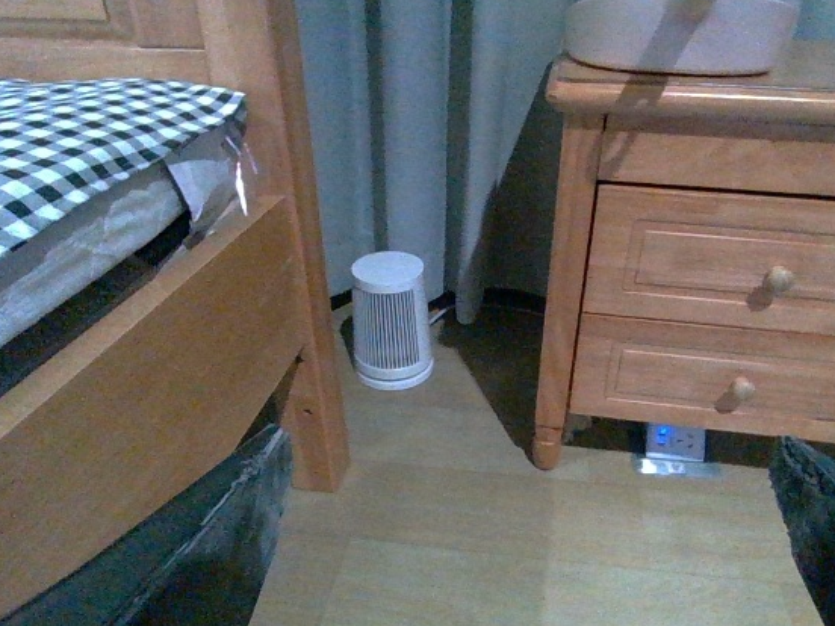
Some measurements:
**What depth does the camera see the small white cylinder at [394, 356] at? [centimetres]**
It's roughly 92.5 centimetres from the lens.

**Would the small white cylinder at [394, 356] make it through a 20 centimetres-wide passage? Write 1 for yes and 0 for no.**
1

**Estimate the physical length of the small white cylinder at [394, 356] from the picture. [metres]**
Best guess, 0.213 metres.

